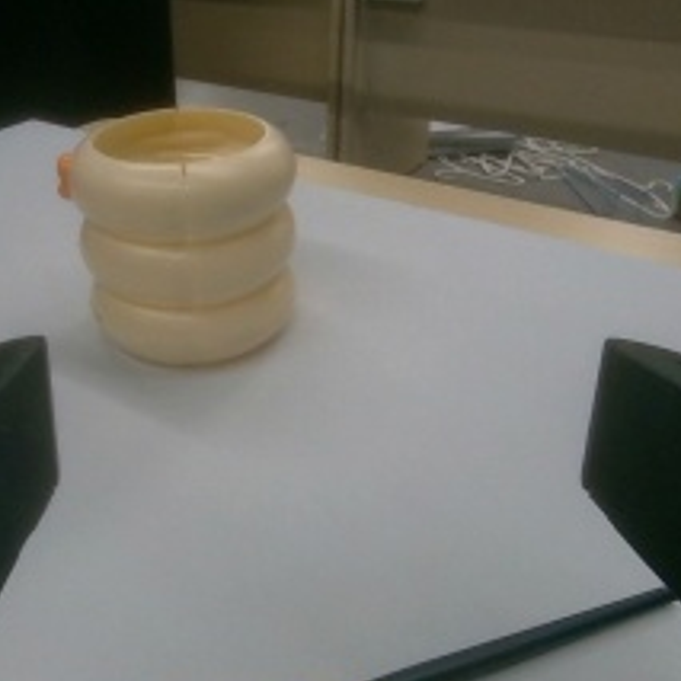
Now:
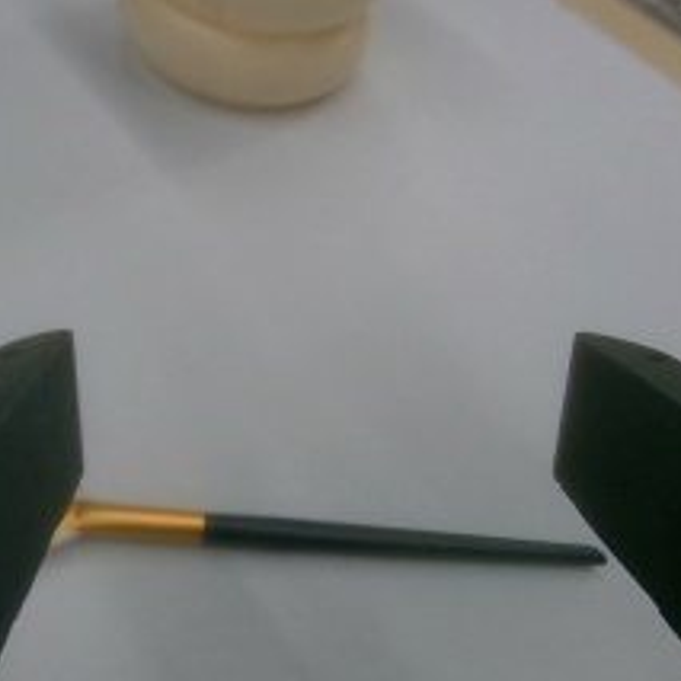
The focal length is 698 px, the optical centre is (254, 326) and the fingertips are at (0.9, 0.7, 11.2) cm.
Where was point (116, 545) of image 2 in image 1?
out of view
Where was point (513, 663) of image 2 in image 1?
out of view
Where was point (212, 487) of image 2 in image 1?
[346, 661]
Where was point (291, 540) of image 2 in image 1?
[435, 679]
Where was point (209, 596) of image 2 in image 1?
out of view
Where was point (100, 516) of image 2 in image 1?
out of view
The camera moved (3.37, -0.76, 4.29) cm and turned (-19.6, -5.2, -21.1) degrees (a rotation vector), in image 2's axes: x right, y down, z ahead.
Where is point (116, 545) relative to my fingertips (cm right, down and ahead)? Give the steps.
Match in image 1: out of view, so can't triangulate
Depth: about 17.0 cm
Right of the camera = (x - centre x) * depth / focal length = (116 - 254) * 17.0 / 698 = -3.4 cm
Down from the camera = (y - centre y) * depth / focal length = (545 - 326) * 17.0 / 698 = 5.3 cm
From the fingertips = (right, down, depth) - fingertips = (-3.4, 5.3, 17.0) - (0.9, 0.7, 11.2) = (-4.3, 4.6, 5.8) cm
Would closing now pinch that exact spot? no
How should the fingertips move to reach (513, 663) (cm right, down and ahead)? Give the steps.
Match in image 1: out of view, so can't triangulate
Depth: about 17.0 cm
Right of the camera = (x - centre x) * depth / focal length = (513 - 254) * 17.0 / 698 = 6.3 cm
Down from the camera = (y - centre y) * depth / focal length = (663 - 326) * 17.0 / 698 = 8.2 cm
From the fingertips = (right, down, depth) - fingertips = (6.3, 8.2, 17.0) - (0.9, 0.7, 11.2) = (5.4, 7.5, 5.8) cm
Would closing now pinch that exact spot? no
